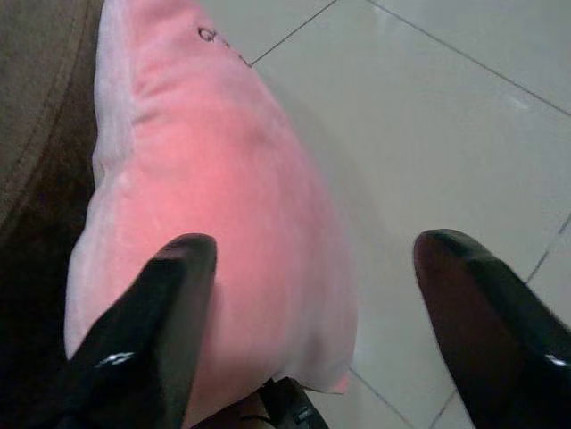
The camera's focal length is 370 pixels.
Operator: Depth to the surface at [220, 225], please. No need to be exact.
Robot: 0.16 m.
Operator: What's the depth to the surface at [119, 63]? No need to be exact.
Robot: 0.20 m or so.
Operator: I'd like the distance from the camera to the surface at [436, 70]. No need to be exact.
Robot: Estimated at 0.64 m.
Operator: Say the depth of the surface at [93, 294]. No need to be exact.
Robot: The surface at [93, 294] sits about 0.15 m away.
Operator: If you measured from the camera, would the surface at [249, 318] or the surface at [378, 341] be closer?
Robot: The surface at [249, 318] is closer.
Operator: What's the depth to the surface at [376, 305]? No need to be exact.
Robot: About 0.47 m from the camera.
